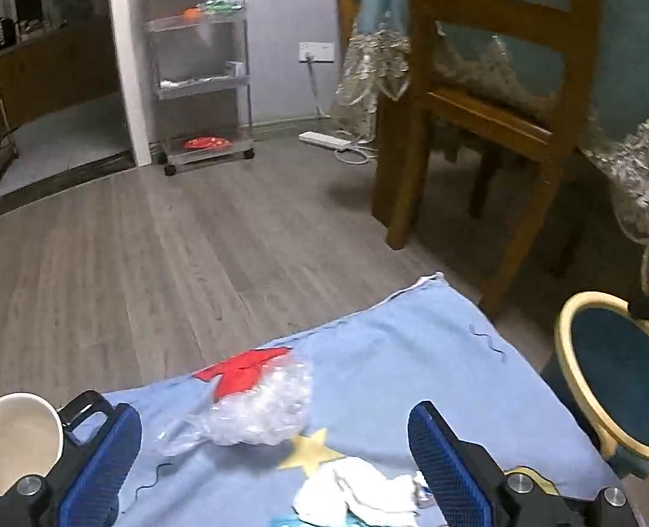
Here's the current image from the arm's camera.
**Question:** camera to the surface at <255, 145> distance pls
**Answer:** 1494 mm

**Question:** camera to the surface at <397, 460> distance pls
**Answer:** 269 mm

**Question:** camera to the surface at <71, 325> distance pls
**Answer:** 657 mm

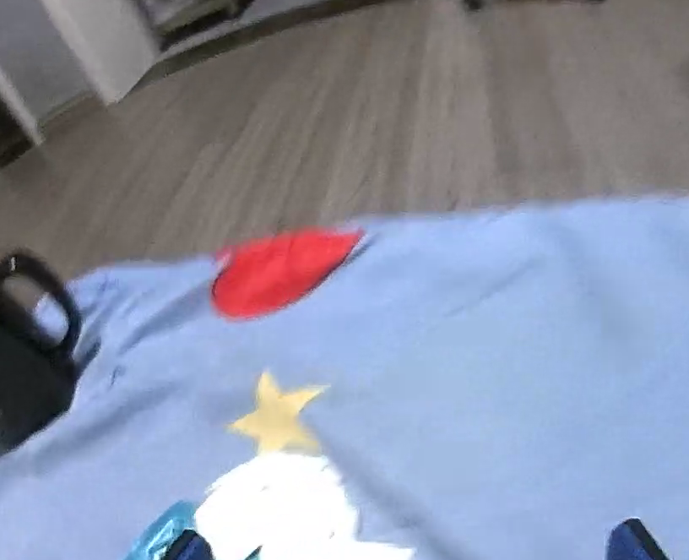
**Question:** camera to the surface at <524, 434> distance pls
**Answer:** 184 mm

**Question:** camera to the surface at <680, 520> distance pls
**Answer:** 139 mm

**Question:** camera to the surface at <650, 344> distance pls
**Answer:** 187 mm

